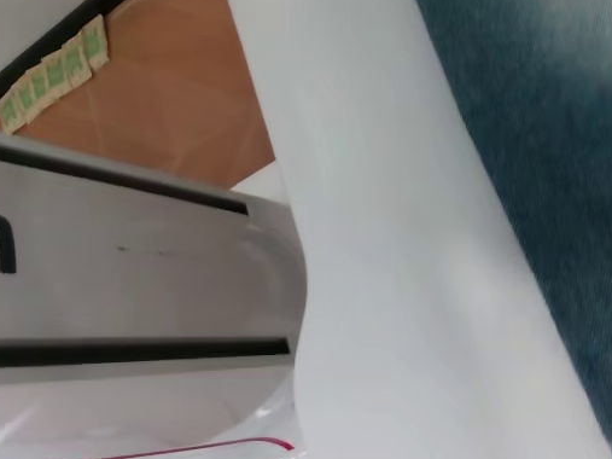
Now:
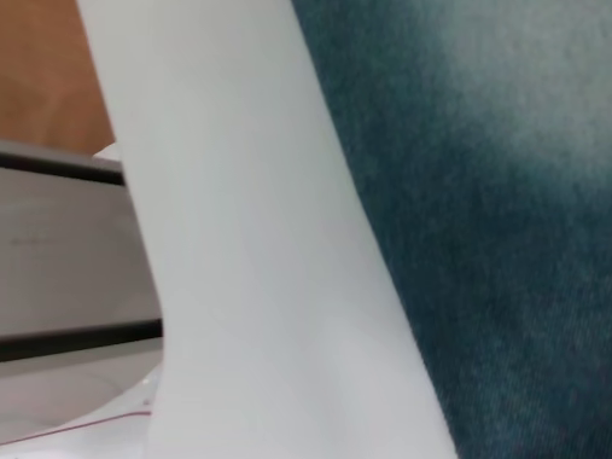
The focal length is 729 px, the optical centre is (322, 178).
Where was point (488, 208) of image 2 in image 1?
[581, 123]
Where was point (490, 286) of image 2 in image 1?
[585, 189]
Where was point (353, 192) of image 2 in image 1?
[460, 123]
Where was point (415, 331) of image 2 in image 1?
[518, 234]
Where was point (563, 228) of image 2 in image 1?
out of view
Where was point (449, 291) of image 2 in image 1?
[548, 197]
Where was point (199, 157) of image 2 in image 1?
[327, 109]
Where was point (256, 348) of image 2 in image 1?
[376, 264]
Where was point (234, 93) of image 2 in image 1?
[356, 53]
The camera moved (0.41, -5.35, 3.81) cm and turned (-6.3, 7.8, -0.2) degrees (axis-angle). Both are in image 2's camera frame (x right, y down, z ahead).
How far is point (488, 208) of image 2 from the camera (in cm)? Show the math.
In image 1: (581, 123)
Lens distortion: small
With the camera's turn undone = (581, 123) rotated by (6.3, -7.8, 0.2) degrees = (477, 46)
Disparity in y = 46 - 208 = -162 px
Pixels from centre = 46 - 178 = -132 px
Depth = (focal length · move down - pixels from centre · move ahead) / disparity = (729 · (-5.35) - (-132) · 3.81) / (-162) = (-3900.15 - (-502.92)) / (-162) = -3397.23 / (-162) = 21.0 cm
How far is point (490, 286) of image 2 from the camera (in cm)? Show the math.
In image 1: (585, 189)
Lens distortion: small
With the camera's turn undone = (585, 189) rotated by (6.3, -7.8, 0.2) degrees = (478, 110)
Disparity in y = 110 - 286 = -176 px
Pixels from centre = 110 - 178 = -68 px
Depth = (focal length · move down - pixels from centre · move ahead) / disparity = (729 · (-5.35) - (-68) · 3.81) / (-176) = (-3900.15 - (-259.08)) / (-176) = -3641.07 / (-176) = 20.7 cm
